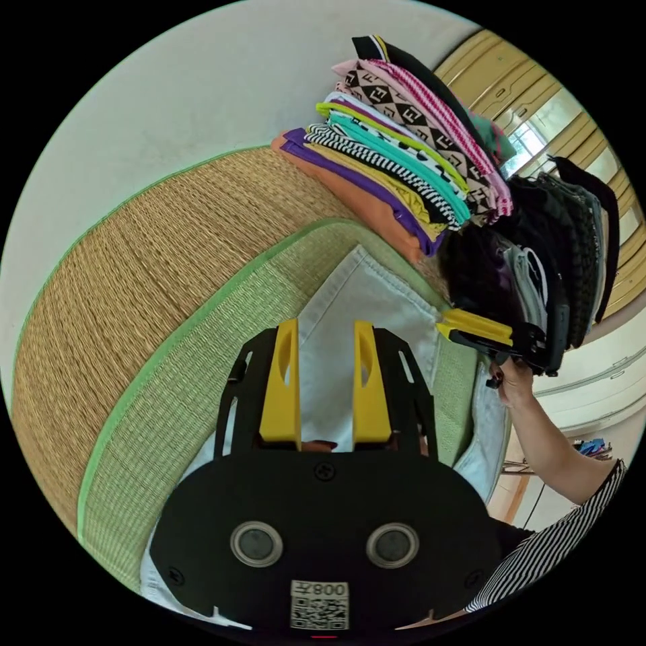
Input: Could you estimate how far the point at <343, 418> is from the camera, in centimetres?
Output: Seen from the camera, the point at <343, 418> lies at a depth of 18.7 cm.
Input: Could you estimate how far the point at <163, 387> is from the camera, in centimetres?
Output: Seen from the camera, the point at <163, 387> lies at a depth of 13.1 cm.
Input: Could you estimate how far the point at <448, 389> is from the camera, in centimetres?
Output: Seen from the camera, the point at <448, 389> lies at a depth of 26.5 cm.
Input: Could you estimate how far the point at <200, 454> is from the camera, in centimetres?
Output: Seen from the camera, the point at <200, 454> lies at a depth of 12.4 cm.
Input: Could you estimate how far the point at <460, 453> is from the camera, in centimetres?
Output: Seen from the camera, the point at <460, 453> lies at a depth of 23.7 cm.
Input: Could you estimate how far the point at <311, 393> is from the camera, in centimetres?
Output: Seen from the camera, the point at <311, 393> lies at a depth of 18.4 cm.
